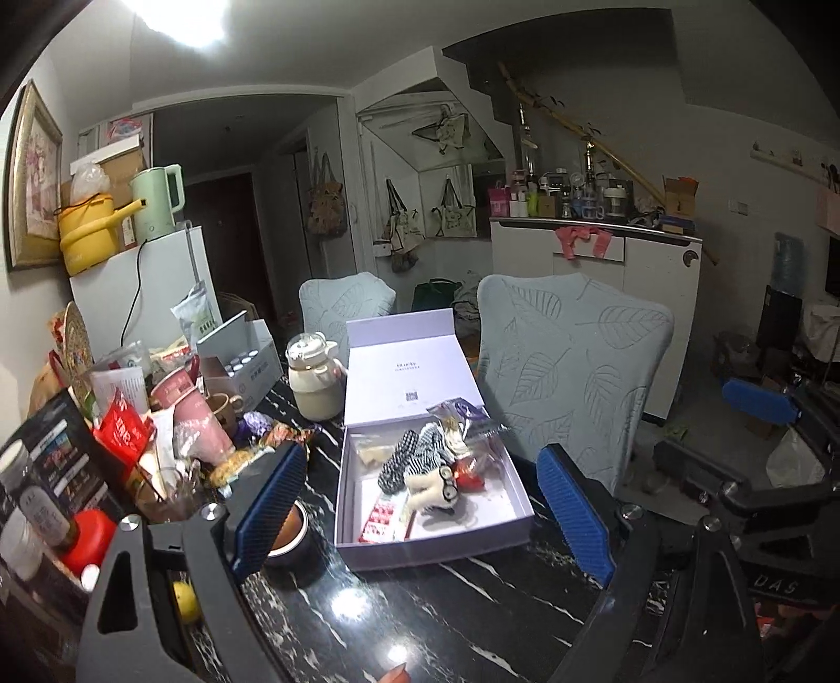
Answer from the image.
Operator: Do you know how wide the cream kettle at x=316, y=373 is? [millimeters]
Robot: 108
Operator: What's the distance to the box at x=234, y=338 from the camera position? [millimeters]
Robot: 697
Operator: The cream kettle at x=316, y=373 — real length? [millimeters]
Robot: 165
